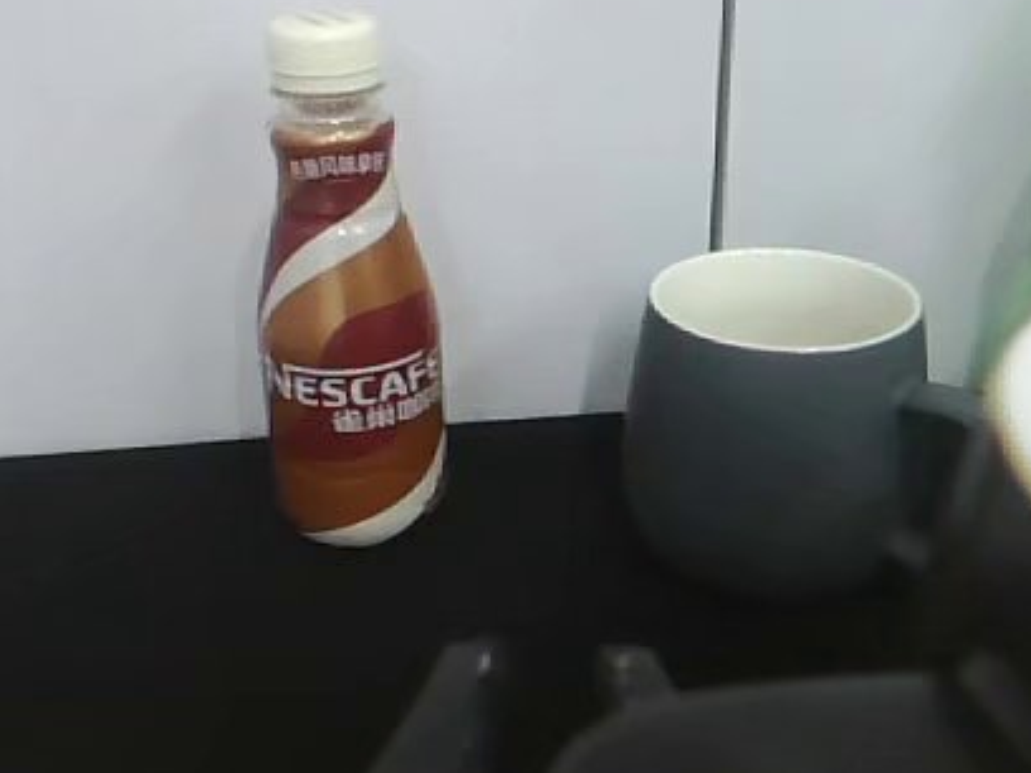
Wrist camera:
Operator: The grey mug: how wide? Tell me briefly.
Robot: 8.1 cm
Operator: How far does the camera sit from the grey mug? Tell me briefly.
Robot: Approximately 33.2 cm.
